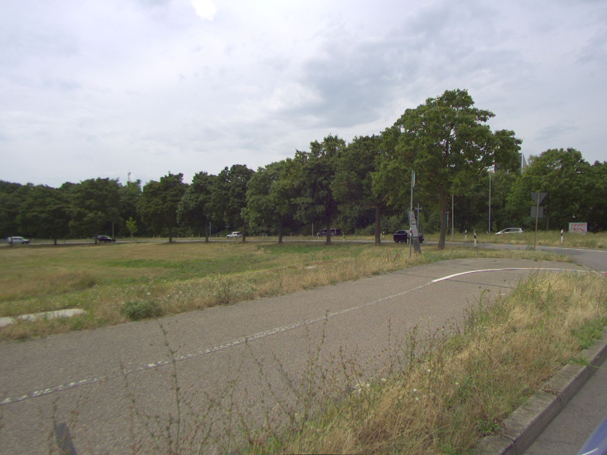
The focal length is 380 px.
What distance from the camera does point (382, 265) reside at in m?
10.7

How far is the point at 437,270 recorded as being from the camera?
11.1 metres

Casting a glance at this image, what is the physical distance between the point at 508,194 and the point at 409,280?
221 feet

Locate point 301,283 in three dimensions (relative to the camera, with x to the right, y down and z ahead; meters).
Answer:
(-0.04, 1.13, 7.95)

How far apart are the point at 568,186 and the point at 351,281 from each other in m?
54.8

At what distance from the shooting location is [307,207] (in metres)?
42.3

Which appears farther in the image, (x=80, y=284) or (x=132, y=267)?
(x=132, y=267)

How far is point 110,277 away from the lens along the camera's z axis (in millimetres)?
40101

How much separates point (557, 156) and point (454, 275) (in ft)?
179

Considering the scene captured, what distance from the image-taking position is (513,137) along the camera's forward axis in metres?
23.2

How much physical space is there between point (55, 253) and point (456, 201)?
247 ft

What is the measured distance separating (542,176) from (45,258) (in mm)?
84701

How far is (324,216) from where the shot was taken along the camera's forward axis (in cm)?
4721

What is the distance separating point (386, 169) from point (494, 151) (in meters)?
6.78

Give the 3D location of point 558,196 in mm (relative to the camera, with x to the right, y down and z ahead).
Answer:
(38392, -4469, 54875)

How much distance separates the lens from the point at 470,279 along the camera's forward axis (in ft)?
30.8

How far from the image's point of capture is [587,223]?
168 feet

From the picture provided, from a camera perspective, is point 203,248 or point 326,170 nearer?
point 326,170

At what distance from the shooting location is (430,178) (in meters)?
25.5

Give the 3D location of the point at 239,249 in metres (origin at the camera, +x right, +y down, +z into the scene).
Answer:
(-8.98, 2.96, 53.62)

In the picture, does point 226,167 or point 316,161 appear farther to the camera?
point 226,167

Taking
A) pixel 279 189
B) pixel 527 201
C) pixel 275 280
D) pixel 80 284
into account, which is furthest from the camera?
pixel 527 201

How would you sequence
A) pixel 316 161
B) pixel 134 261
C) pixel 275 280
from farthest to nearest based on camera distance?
1. pixel 134 261
2. pixel 316 161
3. pixel 275 280
